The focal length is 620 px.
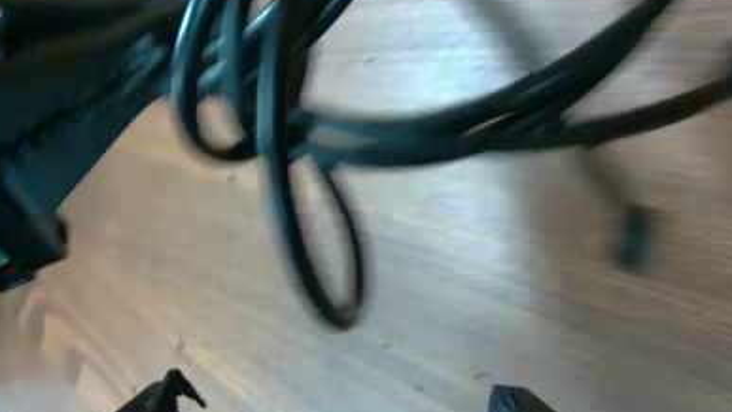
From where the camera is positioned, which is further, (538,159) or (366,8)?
(366,8)

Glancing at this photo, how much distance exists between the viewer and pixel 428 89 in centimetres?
35.1

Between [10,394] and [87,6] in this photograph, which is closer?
[87,6]

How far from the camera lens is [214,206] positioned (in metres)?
0.494

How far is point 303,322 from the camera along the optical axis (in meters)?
0.410

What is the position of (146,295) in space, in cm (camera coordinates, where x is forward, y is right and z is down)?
(56.5, -20.4, 8.3)

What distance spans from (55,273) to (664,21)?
70.2 centimetres

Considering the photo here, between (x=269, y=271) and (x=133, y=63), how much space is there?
277 millimetres

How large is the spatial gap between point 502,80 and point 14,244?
0.235m

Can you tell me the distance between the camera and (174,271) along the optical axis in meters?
0.529

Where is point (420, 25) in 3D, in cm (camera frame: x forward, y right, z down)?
(35.8, 3.2, -10.6)

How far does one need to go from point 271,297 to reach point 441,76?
0.647 ft

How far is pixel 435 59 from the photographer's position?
0.349 meters

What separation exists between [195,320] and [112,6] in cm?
35.9

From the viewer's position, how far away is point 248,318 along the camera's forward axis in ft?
1.483

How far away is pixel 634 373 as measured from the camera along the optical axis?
26.3cm

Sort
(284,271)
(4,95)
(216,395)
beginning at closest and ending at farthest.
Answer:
1. (4,95)
2. (284,271)
3. (216,395)

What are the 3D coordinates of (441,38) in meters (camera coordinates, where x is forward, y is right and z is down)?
(0.347, 0.043, -0.095)

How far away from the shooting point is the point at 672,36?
0.262 meters

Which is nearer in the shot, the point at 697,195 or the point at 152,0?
the point at 152,0

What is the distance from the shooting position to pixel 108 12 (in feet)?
0.605

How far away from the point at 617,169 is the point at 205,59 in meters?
0.192

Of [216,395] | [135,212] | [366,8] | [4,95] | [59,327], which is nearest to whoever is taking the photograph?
[4,95]
